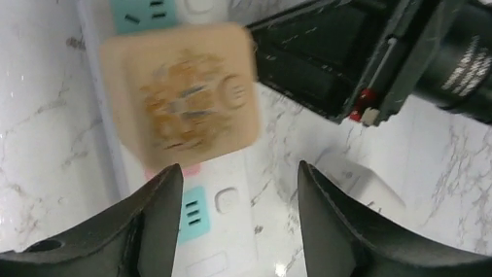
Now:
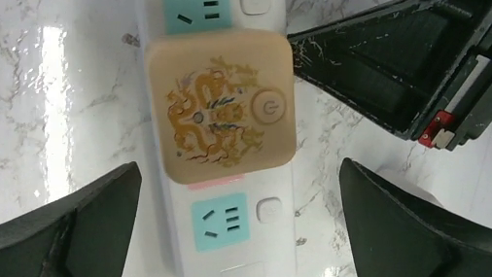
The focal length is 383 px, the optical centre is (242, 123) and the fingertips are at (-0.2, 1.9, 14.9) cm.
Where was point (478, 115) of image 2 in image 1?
[397, 92]
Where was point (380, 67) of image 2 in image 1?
[311, 59]
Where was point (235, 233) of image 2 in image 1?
[197, 227]
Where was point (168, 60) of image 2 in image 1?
[141, 53]
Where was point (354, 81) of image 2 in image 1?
[289, 73]
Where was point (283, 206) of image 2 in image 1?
[239, 195]
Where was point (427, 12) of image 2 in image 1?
[347, 6]
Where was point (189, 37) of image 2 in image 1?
[145, 34]
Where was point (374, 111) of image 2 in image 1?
[309, 99]
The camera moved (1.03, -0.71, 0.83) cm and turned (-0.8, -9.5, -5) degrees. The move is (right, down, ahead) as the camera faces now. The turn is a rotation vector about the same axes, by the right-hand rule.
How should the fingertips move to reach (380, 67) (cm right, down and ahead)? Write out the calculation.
Match in image 1: (311, 59)
Lens distortion: small
With the camera's turn undone = (311, 59) rotated by (0.8, 9.5, 5) degrees = (385, 60)
Parallax in y = 60 − 67 = -7 px, too small to triangulate
Depth ≈ 18.6 cm
Right of the camera = (x − centre x) × depth ÷ focal length = (380 − 242) × 18.6 ÷ 383 = 6.7 cm
Down from the camera = (y − centre y) × depth ÷ focal length = (67 − 123) × 18.6 ÷ 383 = -2.7 cm
Offset = (right, down, depth) − fingertips = (6.7, -2.7, 18.6) − (-0.2, 1.9, 14.9) = (6.9, -4.6, 3.7) cm
Would closing now pinch that exact spot? no
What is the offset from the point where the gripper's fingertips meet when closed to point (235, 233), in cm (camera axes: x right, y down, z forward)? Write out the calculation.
Match in image 1: (197, 227)
Lens distortion: small
With the camera's turn undone = (197, 227) rotated by (0.8, 9.5, 5) degrees = (252, 219)
Parallax in x = 252 − 235 = 17 px
Pixels from centre = 252 − 242 = 10 px
Depth = (focal length × move right − pixels from centre × move ahead) ÷ parallax = (383 × 1.03 − 10 × 0.83) ÷ 17 = (394.49 − 8.3) ÷ 17 = 386.19 ÷ 17 = 22.7 cm
Right of the camera = (x − centre x) × depth ÷ focal length = (235 − 242) × 22.7 ÷ 383 = -0.4 cm
Down from the camera = (y − centre y) × depth ÷ focal length = (233 − 123) × 22.7 ÷ 383 = 6.5 cm
Offset = (right, down, depth) − fingertips = (-0.4, 6.5, 22.7) − (-0.2, 1.9, 14.9) = (-0.2, 4.6, 7.8) cm
Would closing now pinch that exact spot? no
